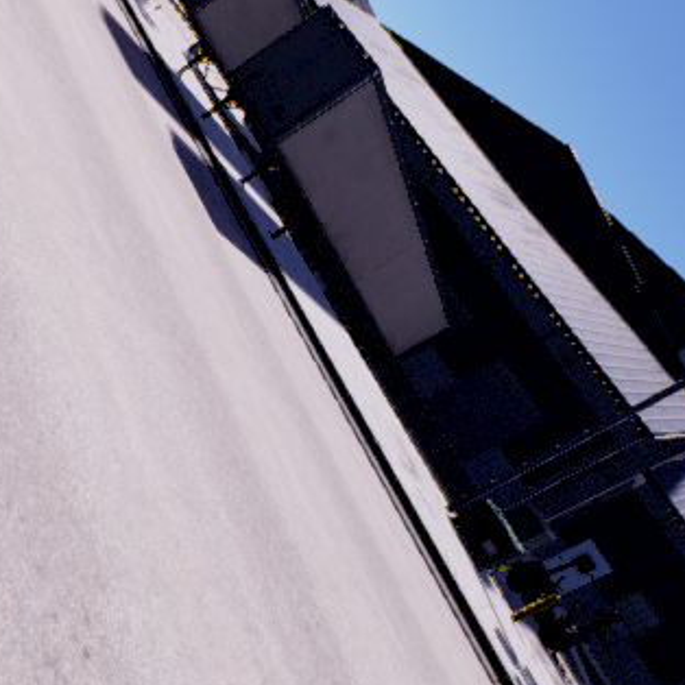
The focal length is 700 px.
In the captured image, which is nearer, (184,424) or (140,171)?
(184,424)

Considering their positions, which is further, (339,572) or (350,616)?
(339,572)

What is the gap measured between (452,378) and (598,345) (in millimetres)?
7137

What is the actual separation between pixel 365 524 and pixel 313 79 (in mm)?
10491

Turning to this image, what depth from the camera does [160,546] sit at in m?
5.13

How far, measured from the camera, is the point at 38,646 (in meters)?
3.40

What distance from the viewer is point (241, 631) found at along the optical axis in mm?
5529

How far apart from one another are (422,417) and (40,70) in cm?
2225

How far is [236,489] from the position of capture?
7.22 m

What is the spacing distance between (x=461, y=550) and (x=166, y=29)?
23.5 metres

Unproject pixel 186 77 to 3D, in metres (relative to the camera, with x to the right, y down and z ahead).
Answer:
(-5.59, -9.26, 24.38)

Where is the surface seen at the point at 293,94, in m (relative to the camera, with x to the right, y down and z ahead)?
(-1.27, -5.73, 16.63)

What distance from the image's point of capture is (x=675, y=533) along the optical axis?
1222 inches

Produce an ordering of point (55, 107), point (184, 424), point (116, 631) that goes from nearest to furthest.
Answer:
1. point (116, 631)
2. point (184, 424)
3. point (55, 107)

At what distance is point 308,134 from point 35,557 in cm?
1435

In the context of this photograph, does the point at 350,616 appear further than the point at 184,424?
Yes

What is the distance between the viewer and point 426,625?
11.1 meters

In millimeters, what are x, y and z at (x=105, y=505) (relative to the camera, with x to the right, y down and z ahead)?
(-1717, 1177, 4770)

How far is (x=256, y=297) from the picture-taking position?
14.1m

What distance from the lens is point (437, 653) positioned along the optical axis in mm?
10671

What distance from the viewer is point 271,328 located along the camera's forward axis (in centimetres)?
1371

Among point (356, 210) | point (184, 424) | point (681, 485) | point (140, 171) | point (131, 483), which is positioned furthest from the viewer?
point (681, 485)

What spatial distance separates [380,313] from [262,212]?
6922 mm
